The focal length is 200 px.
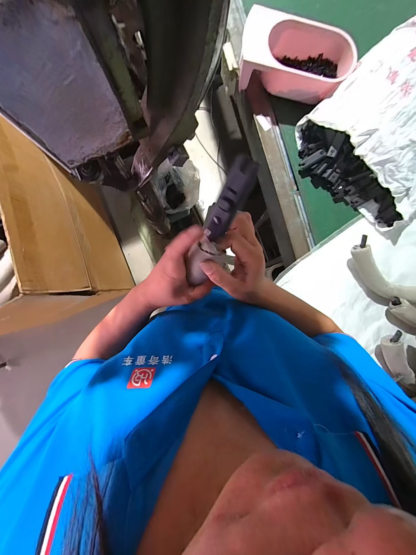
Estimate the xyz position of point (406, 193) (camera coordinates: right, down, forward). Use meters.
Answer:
(0.538, -0.224, 0.550)

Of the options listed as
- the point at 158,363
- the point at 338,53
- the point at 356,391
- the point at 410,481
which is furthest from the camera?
the point at 338,53

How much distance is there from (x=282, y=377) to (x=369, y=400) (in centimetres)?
7.6

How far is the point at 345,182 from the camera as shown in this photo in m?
0.600

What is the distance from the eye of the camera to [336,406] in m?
0.175

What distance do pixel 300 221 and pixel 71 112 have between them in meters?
0.578

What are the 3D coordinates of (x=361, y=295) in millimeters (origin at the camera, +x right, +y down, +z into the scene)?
(462, 57, 603)

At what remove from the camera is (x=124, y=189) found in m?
0.337

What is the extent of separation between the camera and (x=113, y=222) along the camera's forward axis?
57.65 inches

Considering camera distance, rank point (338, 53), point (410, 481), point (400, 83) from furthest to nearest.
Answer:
point (338, 53) → point (400, 83) → point (410, 481)

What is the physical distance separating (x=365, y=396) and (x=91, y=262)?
1.024 metres

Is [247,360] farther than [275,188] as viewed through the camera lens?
No

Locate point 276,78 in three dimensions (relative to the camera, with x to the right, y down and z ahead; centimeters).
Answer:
(19.4, -55.8, 58.2)

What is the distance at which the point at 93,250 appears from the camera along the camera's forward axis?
979mm

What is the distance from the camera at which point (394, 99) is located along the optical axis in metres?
0.517

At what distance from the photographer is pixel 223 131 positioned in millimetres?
1458

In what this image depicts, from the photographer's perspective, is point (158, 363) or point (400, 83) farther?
point (400, 83)

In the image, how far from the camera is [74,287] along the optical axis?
0.750 metres

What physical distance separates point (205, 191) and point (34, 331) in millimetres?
1590

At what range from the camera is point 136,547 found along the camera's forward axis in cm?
11.7

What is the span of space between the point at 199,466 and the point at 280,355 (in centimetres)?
13.1

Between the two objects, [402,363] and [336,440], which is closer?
[336,440]

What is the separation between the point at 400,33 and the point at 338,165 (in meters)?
0.357
